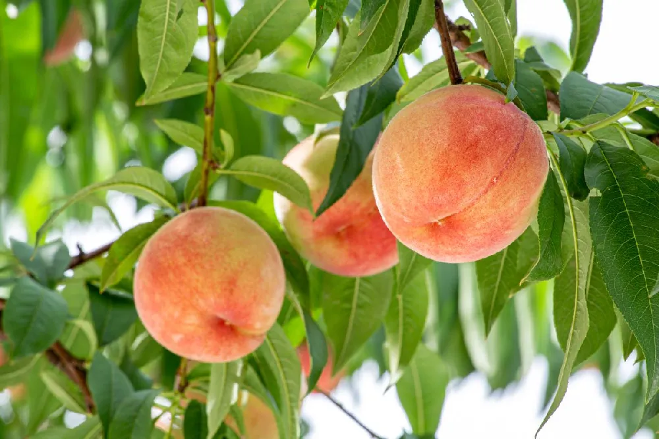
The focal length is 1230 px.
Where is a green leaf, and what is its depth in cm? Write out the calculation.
Location: (571, 299)
Endpoints: (536, 434), (563, 178)
Size in the image = √((563 − 536)² + (434 − 178)²) = 257 px
Real size ≈ 10.8 cm
Distance from the camera = focal length × real size ÷ size in the image = 1230 × 10.8 ÷ 257 = 51.7 cm
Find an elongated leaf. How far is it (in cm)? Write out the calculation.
Location: (127, 184)
Endpoints: (37, 231), (167, 180)
Size in the image = √((167 − 37)² + (231 − 180)²) = 140 px
Real size ≈ 7.0 cm
Distance from the camera = focal length × real size ÷ size in the image = 1230 × 7.0 ÷ 140 = 61.5 cm
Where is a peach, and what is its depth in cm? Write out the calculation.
Location: (460, 173)
Endpoints: (407, 246), (511, 103)
Size in the image = √((511 − 407)² + (246 − 103)²) = 177 px
Real size ≈ 7.0 cm
Distance from the camera = focal length × real size ÷ size in the image = 1230 × 7.0 ÷ 177 = 48.6 cm
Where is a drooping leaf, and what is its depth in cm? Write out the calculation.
Location: (287, 96)
Endpoints: (229, 83), (340, 112)
Size in the image = √((340 − 229)² + (112 − 83)²) = 115 px
Real size ≈ 5.9 cm
Distance from the camera = focal length × real size ÷ size in the image = 1230 × 5.9 ÷ 115 = 63.1 cm
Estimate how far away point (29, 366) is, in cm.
74.9
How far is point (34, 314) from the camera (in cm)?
64.2
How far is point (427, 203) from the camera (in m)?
0.48
